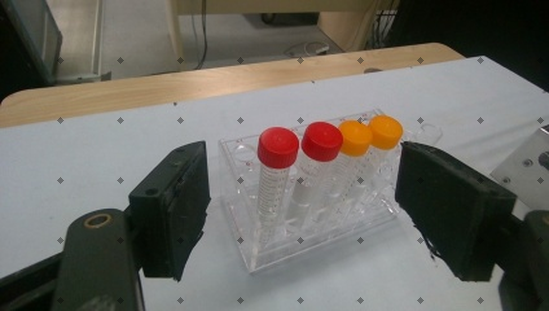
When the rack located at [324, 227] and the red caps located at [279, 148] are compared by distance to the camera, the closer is the red caps.
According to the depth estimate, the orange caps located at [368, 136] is 163 mm from the camera.
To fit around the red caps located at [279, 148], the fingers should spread 20 mm.
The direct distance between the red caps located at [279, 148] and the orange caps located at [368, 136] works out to 58 mm.
